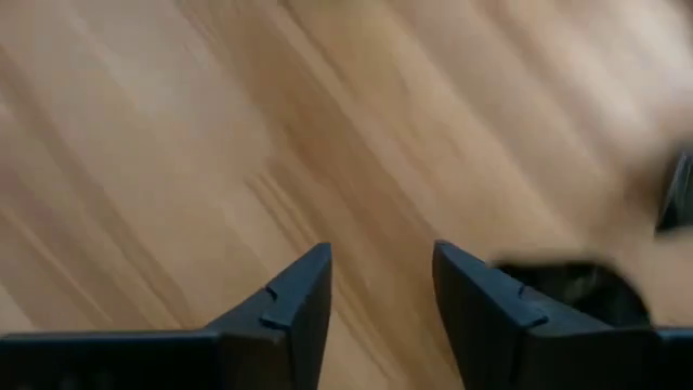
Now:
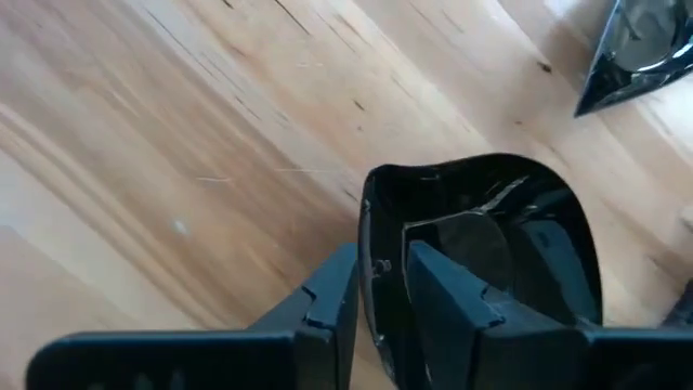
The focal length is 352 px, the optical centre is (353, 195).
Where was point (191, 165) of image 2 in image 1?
[374, 230]
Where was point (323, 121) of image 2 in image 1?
[462, 212]
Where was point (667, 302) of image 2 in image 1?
out of view
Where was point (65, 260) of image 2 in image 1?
hidden
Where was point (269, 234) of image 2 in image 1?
[418, 286]
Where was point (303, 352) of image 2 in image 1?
on the gripper
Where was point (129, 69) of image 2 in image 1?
[346, 163]
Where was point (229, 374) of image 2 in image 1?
on the gripper
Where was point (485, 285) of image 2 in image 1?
on the gripper
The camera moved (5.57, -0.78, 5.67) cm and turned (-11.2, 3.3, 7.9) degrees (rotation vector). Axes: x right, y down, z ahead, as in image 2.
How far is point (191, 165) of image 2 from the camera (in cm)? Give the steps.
Same point in image 1: (374, 230)
Lens distortion: small
With the camera's turn undone = (374, 230) rotated by (11.2, -3.3, -7.9) degrees = (354, 159)
Disparity in x = 354 − 191 = 163 px
Pixels from centre = 354 − 353 = 1 px
Depth = (focal length × move right − pixels from centre × move ahead) / disparity = (352 × 5.57 − 1 × 5.67) / 163 = (1960.64 − 5.67) / 163 = 1954.97 / 163 = 12.0 cm
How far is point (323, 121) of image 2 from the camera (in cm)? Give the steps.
Same point in image 1: (462, 212)
Lens distortion: small
With the camera's turn undone = (462, 212) rotated by (11.2, -3.3, -7.9) degrees = (438, 129)
Disparity in x = 438 − 323 = 115 px
Pixels from centre = 438 − 353 = 85 px
Depth = (focal length × move right − pixels from centre × move ahead) / disparity = (352 × 5.57 − 85 × 5.67) / 115 = (1960.64 − 481.95) / 115 = 1478.69 / 115 = 12.9 cm
